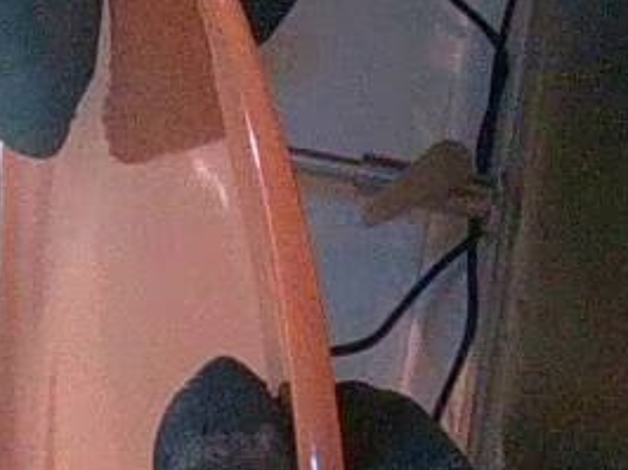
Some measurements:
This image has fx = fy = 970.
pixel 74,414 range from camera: 23 centimetres
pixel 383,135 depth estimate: 69 centimetres
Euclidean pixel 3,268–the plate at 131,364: 9 centimetres
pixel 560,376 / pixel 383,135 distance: 25 centimetres
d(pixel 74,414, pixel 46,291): 4 centimetres
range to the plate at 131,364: 19 centimetres
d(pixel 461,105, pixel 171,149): 55 centimetres
